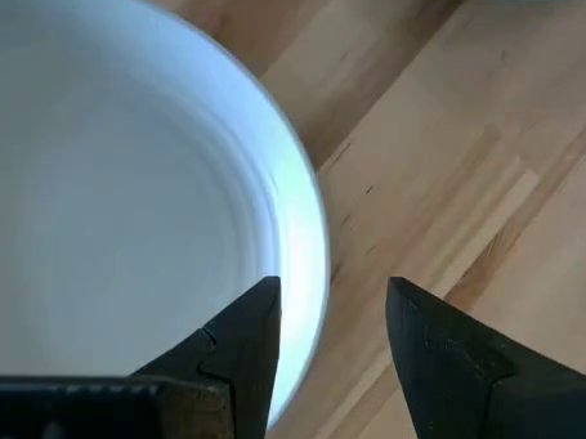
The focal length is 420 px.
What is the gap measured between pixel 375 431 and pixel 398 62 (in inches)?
6.88

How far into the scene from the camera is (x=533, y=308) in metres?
0.212

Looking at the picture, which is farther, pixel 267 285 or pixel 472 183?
pixel 472 183

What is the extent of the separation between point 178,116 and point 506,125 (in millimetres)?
152

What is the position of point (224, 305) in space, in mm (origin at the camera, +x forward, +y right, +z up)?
(179, -29, -37)

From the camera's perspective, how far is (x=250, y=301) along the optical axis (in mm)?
87

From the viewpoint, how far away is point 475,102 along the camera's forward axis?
0.193 m

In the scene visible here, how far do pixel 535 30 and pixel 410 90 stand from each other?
2.81 inches

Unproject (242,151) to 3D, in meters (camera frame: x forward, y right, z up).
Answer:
(0.165, -0.020, 0.027)

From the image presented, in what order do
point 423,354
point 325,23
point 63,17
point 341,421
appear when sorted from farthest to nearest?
point 341,421 > point 325,23 > point 63,17 > point 423,354

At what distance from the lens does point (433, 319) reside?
3.09 inches

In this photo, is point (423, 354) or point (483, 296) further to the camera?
point (483, 296)

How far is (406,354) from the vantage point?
0.090 meters

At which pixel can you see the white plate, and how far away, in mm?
(80, 209), 164 mm

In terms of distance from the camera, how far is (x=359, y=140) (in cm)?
18.5

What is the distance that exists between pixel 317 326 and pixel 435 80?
4.80 inches

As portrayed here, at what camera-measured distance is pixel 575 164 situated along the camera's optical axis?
0.208 m

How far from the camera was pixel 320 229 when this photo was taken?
0.524 ft
